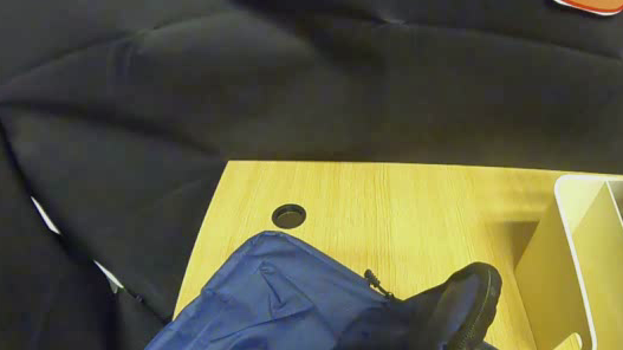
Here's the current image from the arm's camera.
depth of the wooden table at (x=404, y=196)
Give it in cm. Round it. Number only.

63

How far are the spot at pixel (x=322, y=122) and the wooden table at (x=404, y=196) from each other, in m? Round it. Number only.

0.20

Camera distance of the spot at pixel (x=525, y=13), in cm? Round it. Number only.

39

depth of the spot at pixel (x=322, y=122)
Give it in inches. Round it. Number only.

24

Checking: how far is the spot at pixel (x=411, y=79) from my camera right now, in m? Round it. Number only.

0.52

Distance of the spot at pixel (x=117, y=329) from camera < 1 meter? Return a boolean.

True

